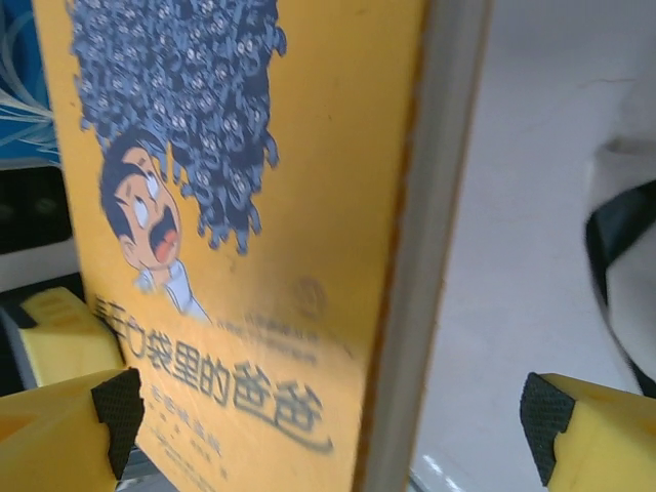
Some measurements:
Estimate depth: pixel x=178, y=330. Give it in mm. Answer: 126 mm
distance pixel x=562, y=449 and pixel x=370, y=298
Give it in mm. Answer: 49 mm
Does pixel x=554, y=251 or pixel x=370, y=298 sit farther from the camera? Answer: pixel x=554, y=251
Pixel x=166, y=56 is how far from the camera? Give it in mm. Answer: 105 mm
